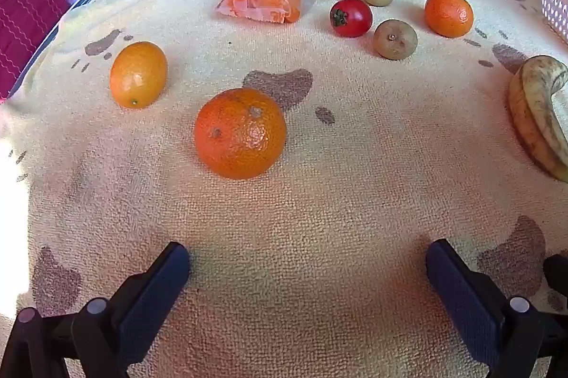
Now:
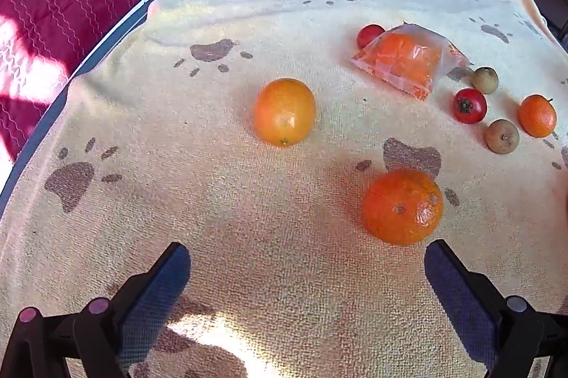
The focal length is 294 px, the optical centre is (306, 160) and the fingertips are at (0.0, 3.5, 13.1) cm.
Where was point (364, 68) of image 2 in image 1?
[228, 12]
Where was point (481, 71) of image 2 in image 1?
out of view
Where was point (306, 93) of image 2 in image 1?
[155, 51]
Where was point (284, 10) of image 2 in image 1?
out of view
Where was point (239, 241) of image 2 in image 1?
[97, 205]
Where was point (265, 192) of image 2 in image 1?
[122, 153]
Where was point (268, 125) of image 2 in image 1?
[119, 91]
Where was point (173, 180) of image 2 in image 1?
[59, 165]
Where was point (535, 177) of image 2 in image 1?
[453, 78]
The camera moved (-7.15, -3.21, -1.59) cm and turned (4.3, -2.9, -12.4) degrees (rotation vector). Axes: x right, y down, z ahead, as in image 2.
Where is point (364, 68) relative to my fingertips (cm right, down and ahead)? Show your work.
In image 1: (228, 12)
Lens distortion: too large to triangulate
Depth: about 22.3 cm
Right of the camera: about 4.6 cm
Down from the camera: about -7.4 cm
Offset = (right, down, depth) - fingertips = (4.6, -7.4, 22.3) - (0.0, 3.5, 13.1) = (4.6, -10.9, 9.2) cm
Between the fingers? no
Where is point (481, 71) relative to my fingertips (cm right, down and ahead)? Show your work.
In image 1: out of view, so can't triangulate
Depth: about 22.8 cm
Right of the camera: about 16.2 cm
Down from the camera: about -8.2 cm
Offset = (right, down, depth) - fingertips = (16.2, -8.2, 22.8) - (0.0, 3.5, 13.1) = (16.2, -11.7, 9.7) cm
Between the fingers? no
